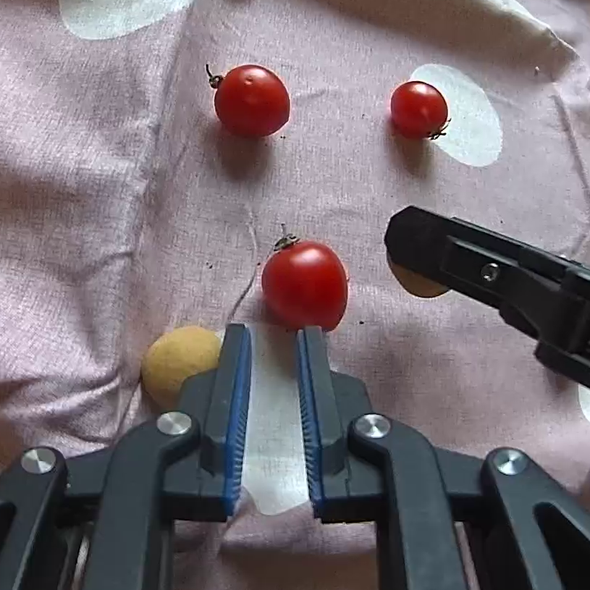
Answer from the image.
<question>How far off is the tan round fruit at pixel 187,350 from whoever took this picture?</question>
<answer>~120 millimeters</answer>
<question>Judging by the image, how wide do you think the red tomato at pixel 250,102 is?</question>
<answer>~29 millimeters</answer>
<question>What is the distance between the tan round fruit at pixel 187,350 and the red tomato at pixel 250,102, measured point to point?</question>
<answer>~92 millimeters</answer>
